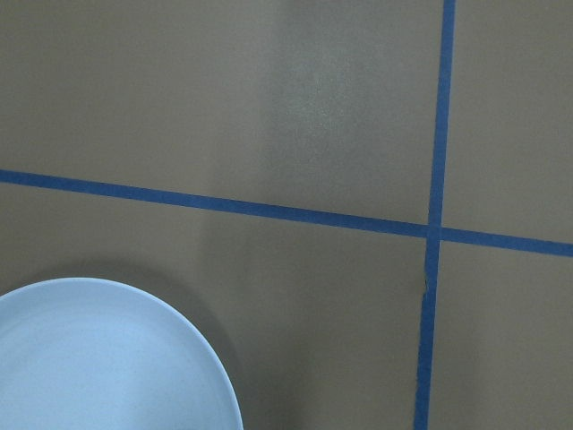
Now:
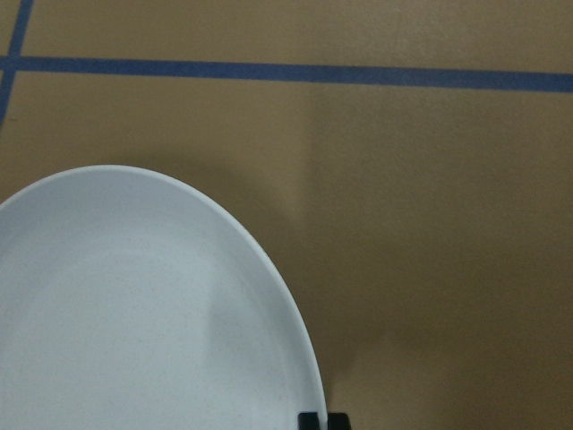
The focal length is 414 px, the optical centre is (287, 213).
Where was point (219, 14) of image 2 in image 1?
[101, 147]
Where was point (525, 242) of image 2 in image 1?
[298, 326]
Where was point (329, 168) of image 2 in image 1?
[175, 270]
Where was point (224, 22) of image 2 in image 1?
[105, 154]
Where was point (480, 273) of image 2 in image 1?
[269, 347]
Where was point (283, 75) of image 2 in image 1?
[146, 199]
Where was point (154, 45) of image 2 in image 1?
[48, 166]
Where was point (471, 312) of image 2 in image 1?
[261, 374]
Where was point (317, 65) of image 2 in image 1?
[171, 194]
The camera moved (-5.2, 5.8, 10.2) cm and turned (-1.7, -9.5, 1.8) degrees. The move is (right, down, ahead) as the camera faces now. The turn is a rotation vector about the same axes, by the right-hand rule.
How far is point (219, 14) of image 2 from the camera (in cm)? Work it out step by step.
Same point in image 1: (101, 147)
Lens distortion: small
Without the rotation = (101, 147) rotated by (1.7, 9.5, -1.8) degrees = (176, 143)
Parallax in y = 143 - 14 = 129 px
Pixels from centre = 143 - 213 = -70 px
Depth = (focal length * move down - pixels from centre * move ahead) / parallax = (414 * 5.8 - (-70) * 10.2) / 129 = (2401.2 - (-714)) / 129 = 3115.2 / 129 = 24.1 cm
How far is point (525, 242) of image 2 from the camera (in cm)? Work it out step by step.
Same point in image 1: (298, 326)
Lens distortion: small
Without the rotation = (298, 326) rotated by (1.7, 9.5, -1.8) degrees = (371, 313)
Parallax in x = 371 - 525 = -154 px
Pixels from centre = 371 - 287 = 84 px
Depth = (focal length * move right - pixels from centre * move ahead) / parallax = (414 * (-5.2) - 84 * 10.2) / (-154) = (-2152.8 - 856.8) / (-154) = -3009.6 / (-154) = 19.5 cm
